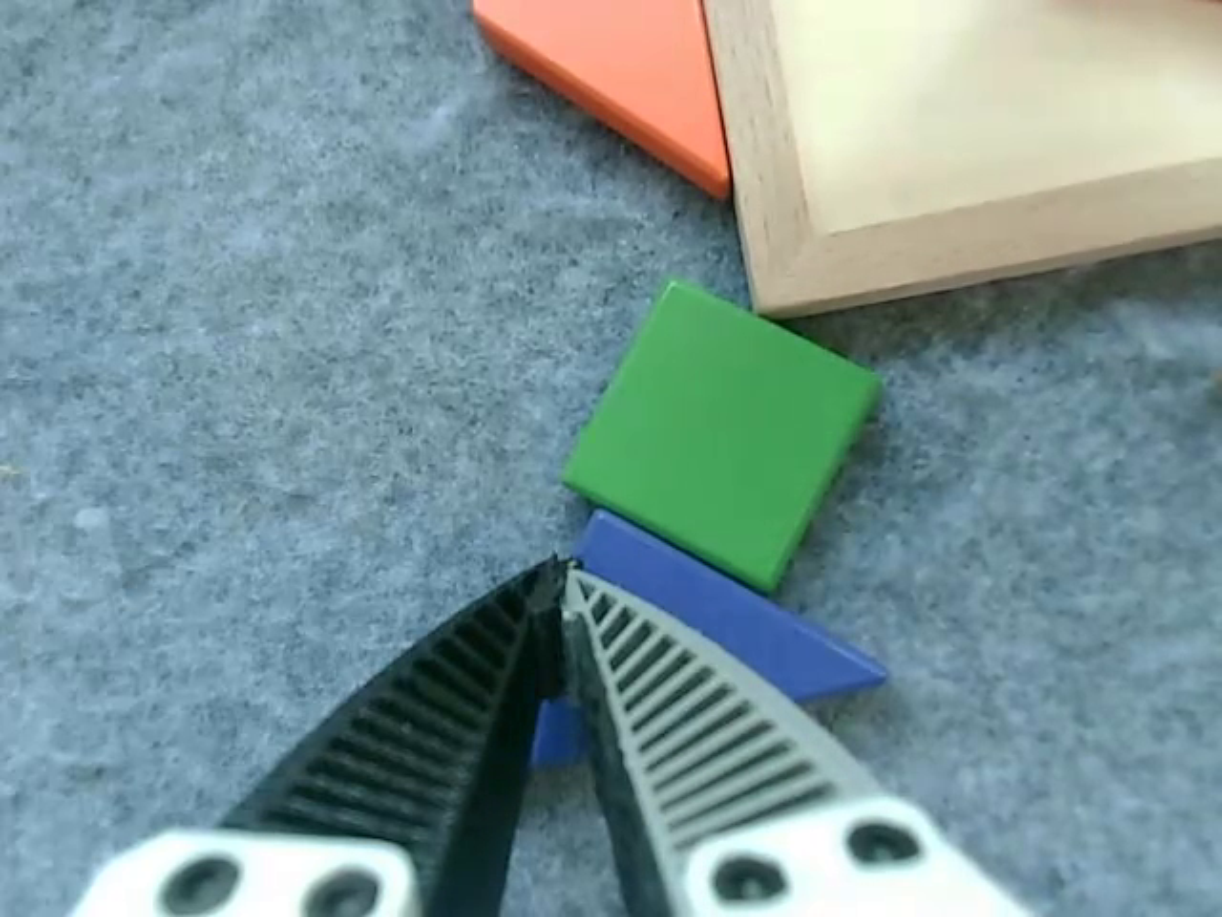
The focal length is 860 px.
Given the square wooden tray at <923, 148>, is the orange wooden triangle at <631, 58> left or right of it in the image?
left
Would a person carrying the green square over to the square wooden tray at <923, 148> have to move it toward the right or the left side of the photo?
right
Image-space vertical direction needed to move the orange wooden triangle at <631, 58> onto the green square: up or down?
down
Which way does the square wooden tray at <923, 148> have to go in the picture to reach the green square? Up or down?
down
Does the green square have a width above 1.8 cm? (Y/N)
Y
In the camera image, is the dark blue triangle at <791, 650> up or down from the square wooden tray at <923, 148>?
down
